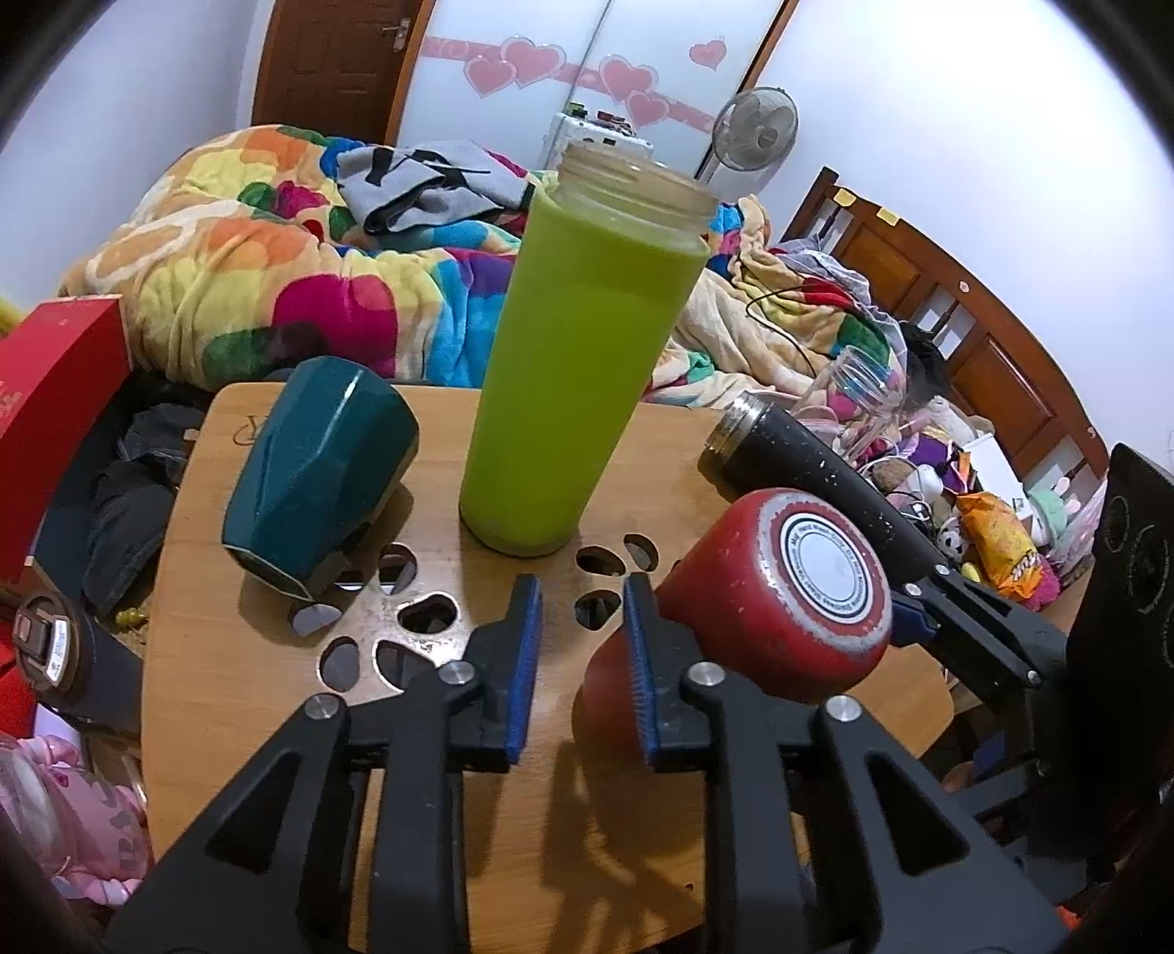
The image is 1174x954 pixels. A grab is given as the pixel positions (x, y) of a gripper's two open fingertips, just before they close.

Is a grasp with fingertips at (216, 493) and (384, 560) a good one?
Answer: Yes

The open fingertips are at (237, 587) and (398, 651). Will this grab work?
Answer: No

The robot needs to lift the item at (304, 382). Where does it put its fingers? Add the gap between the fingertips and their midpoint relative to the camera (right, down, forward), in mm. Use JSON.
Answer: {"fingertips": [[227, 498], [371, 548]], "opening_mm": 73, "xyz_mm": [-120, 19, 156]}

